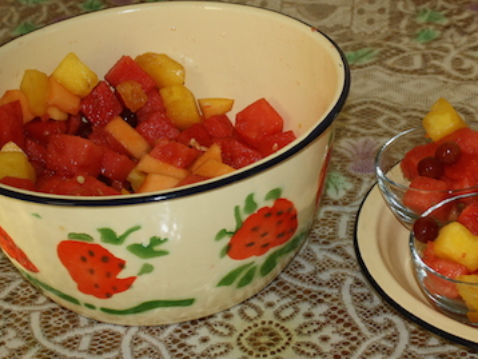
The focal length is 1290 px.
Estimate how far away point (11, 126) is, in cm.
88.5
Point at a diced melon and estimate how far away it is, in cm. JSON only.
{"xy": [461, 246], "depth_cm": 79.6}
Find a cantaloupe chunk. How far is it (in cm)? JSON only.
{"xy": [160, 167], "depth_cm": 85.2}
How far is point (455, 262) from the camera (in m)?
0.798
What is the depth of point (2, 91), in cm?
90.2
